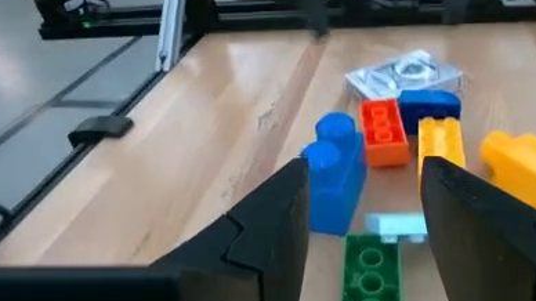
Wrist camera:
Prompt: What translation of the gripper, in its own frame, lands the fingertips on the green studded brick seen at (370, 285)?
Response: Right 0.016 meters / down 0.124 meters / forward 0.094 meters.

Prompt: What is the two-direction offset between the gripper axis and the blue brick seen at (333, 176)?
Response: Left 0.004 meters / down 0.086 meters.

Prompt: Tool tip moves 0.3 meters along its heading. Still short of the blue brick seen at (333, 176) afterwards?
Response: Nope.

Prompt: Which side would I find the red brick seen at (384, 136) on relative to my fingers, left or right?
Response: Right.

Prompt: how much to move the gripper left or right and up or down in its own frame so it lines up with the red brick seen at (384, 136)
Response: Right 0.037 meters / down 0.093 meters.

